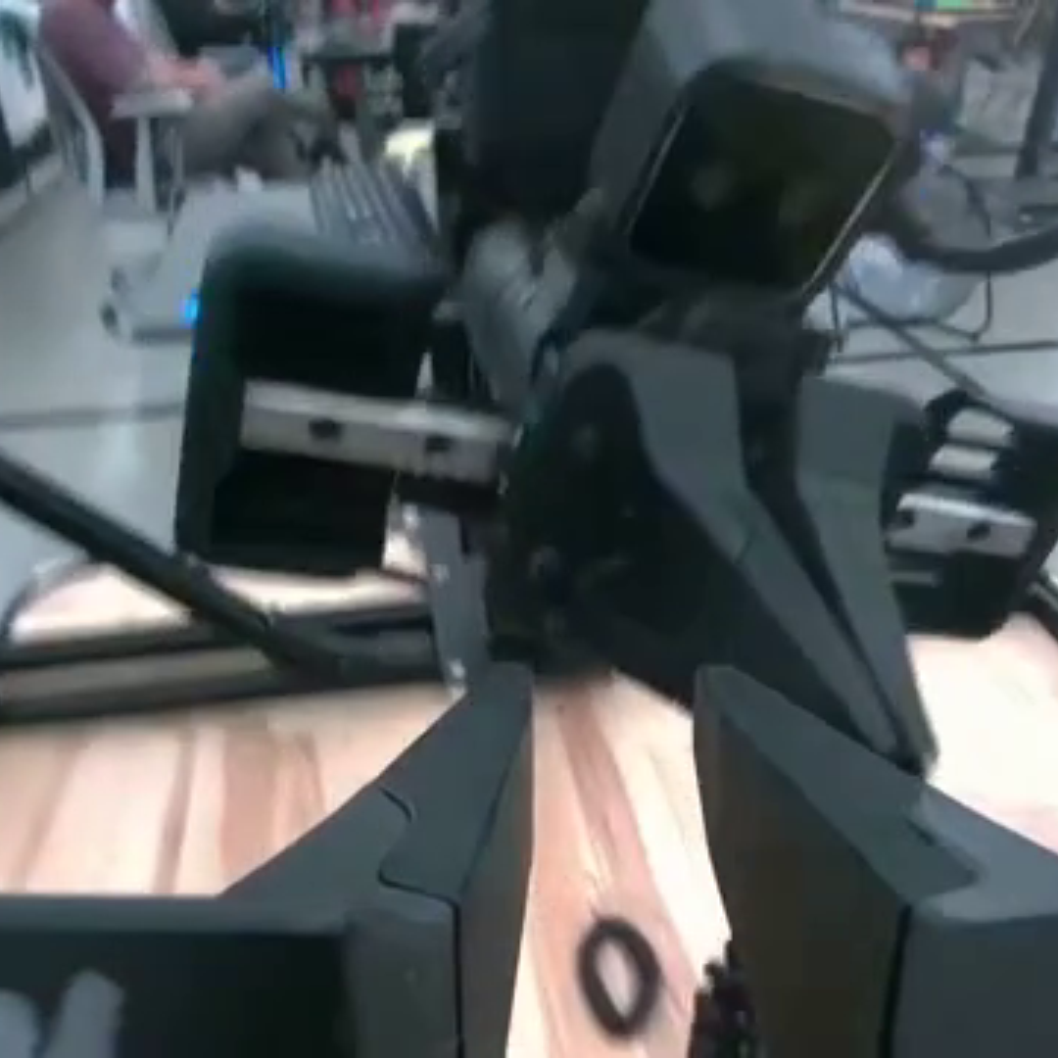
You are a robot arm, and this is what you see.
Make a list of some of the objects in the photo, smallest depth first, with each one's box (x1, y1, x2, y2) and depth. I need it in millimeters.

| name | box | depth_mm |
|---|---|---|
| black plastic part | [173, 226, 447, 576] | 157 |
| black rubber ring | [576, 917, 664, 1040] | 435 |

